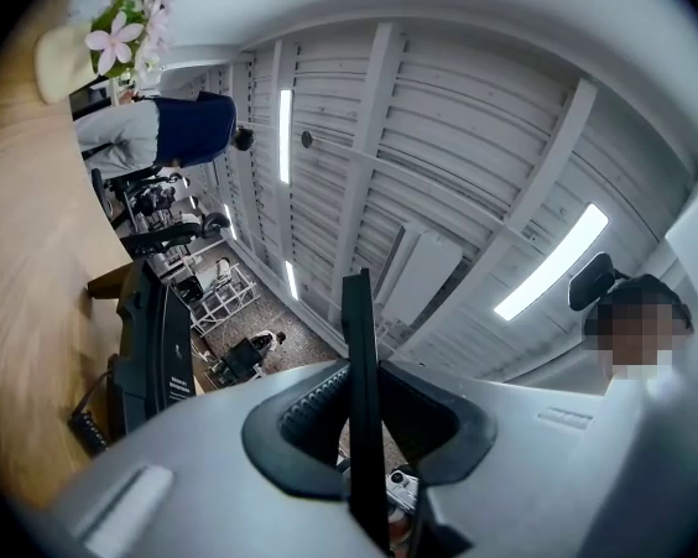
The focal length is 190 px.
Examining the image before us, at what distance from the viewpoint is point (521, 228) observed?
44.76 inches

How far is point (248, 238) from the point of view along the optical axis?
5.048m

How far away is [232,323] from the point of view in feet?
13.768

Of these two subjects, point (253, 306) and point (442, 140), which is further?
point (253, 306)

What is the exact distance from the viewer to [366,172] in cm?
198.9

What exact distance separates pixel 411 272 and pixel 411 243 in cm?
36.3

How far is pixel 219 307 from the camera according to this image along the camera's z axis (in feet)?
13.523

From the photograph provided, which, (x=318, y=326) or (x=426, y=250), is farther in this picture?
(x=318, y=326)

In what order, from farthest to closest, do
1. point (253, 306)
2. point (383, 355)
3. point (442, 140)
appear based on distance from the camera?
point (253, 306) > point (383, 355) > point (442, 140)

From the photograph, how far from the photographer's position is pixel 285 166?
2.166 metres

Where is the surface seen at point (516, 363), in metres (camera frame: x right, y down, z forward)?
(2.346, 1.230, 1.946)

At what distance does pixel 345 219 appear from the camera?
237.4 centimetres

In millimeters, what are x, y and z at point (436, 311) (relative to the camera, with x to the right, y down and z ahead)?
(1085, 411, 2173)

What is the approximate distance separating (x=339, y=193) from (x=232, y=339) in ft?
13.247

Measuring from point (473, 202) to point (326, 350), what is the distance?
4.196 metres

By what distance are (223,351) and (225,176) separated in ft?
15.218

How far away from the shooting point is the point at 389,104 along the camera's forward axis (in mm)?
1480

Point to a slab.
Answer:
[359,403]
